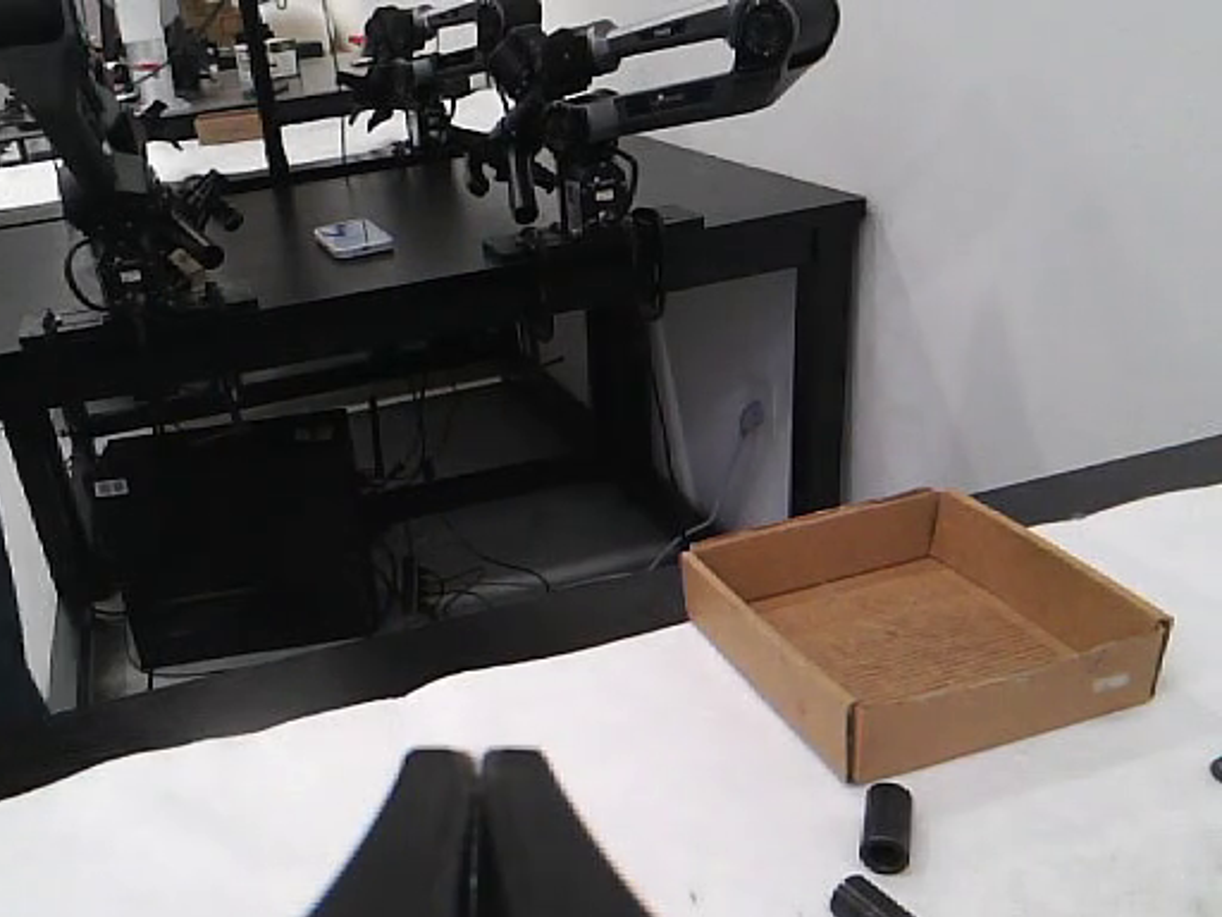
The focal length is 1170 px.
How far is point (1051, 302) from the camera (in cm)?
119.6
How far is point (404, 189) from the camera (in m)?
1.875
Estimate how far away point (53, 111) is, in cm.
105.5
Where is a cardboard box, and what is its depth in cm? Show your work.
Position in the image: (984, 703)
Opposite edges: (738, 673), (1118, 582)
Apparent span = sqrt((1118 - 738)^2 + (673 - 582)^2) = 391 px
Actual span ≈ 17.0 cm
Depth = focal length * actual span / apparent span = 1170 * 17.0 / 391 = 50.9 cm
